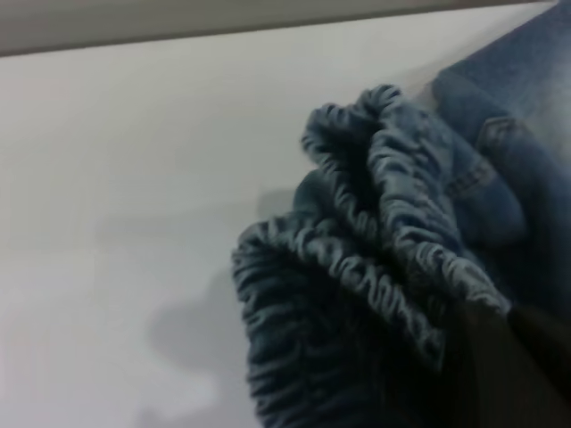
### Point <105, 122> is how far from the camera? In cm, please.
32.2

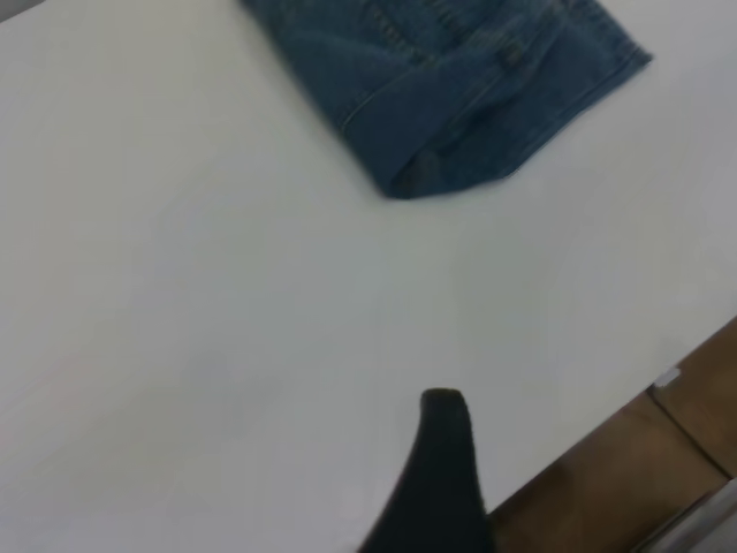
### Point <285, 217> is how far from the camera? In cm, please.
56.1

